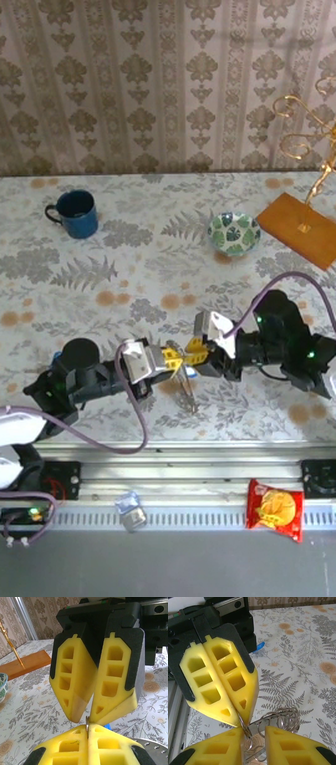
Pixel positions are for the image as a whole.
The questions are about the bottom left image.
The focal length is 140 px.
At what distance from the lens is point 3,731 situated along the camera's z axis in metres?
0.299

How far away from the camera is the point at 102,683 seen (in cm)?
9.1

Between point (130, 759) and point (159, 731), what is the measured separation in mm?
214

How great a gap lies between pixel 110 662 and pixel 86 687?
0.122 ft

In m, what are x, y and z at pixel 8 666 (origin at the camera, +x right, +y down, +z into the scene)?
(-0.291, -0.056, 0.527)

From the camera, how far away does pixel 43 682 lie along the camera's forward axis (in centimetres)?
42.1

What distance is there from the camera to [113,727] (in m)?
0.254

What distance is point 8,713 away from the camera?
34.0 centimetres

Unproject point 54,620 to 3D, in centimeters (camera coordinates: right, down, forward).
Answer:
(-15.7, -32.6, 73.1)

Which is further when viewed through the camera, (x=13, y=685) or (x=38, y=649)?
(x=38, y=649)

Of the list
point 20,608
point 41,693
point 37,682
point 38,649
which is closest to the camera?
point 41,693

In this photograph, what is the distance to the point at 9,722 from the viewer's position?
0.316m

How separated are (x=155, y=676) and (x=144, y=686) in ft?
0.173

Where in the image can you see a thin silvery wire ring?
(87, 727)

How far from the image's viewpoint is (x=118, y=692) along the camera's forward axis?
0.085 m

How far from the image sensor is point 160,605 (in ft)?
0.314

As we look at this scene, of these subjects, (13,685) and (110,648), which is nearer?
(110,648)

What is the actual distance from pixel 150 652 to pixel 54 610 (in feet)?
2.290
